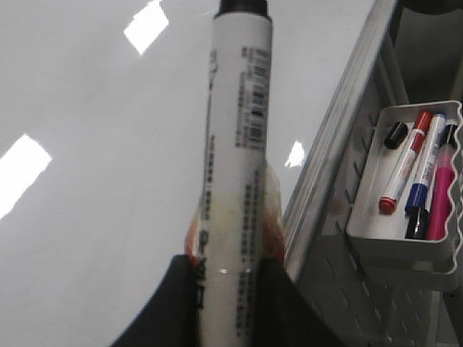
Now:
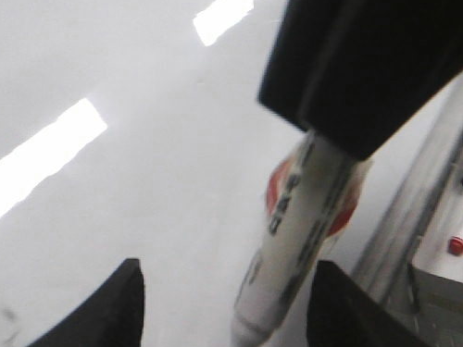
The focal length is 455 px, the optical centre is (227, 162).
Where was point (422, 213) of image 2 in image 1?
[327, 184]
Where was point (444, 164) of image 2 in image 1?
[344, 132]
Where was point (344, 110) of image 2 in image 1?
moved
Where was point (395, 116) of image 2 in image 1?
moved
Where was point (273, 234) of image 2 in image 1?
moved
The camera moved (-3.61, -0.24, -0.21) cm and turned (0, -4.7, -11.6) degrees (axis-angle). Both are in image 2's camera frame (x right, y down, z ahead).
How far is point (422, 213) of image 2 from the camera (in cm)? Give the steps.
Match in image 1: (327, 184)
Lens distortion: small
With the camera's turn undone = (327, 184) rotated by (0, 4.7, 11.6) degrees = (360, 208)
Disparity in x = 360 - 422 = -62 px
Pixels from centre = 360 - 227 = 133 px
Depth = (focal length × move right - pixels from centre × move ahead) / disparity = (455 × (-3.61) - 133 × (-0.21)) / (-62) = (-1642.55 - (-27.93)) / (-62) = -1614.62 / (-62) = 26.0 cm
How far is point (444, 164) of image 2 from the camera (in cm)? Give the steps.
Match in image 1: (344, 132)
Lens distortion: small
With the camera's turn undone = (344, 132) rotated by (0, 4.7, 11.6) degrees = (388, 160)
Disparity in x = 388 - 444 = -56 px
Pixels from centre = 388 - 227 = 161 px
Depth = (focal length × move right - pixels from centre × move ahead) / disparity = (455 × (-3.61) - 161 × (-0.21)) / (-56) = (-1642.55 - (-33.81)) / (-56) = -1608.74 / (-56) = 28.7 cm
